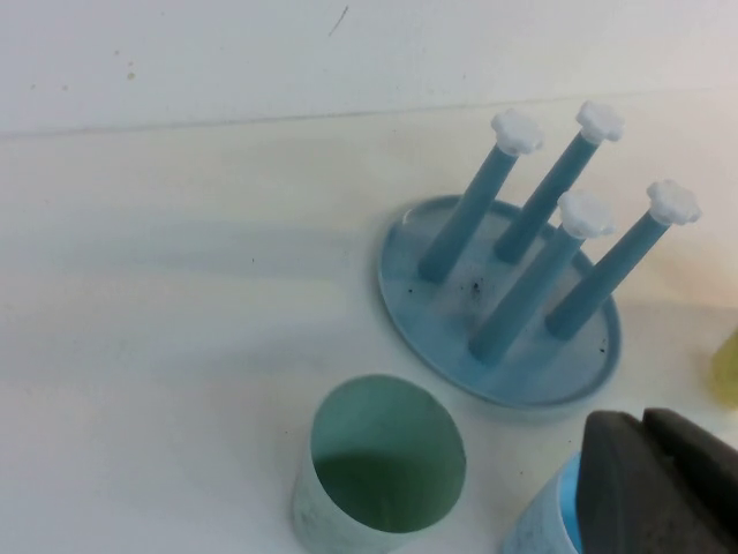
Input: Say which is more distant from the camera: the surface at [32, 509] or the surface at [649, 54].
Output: the surface at [649, 54]
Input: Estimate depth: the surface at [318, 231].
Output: 20.9 inches
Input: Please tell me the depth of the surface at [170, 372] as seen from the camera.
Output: 16.5 inches
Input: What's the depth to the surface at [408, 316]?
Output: 19.5 inches
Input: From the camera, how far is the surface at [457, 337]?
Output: 19.6 inches
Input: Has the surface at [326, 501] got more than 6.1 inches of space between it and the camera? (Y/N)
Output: Y
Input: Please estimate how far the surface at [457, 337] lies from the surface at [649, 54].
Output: 18.0 inches
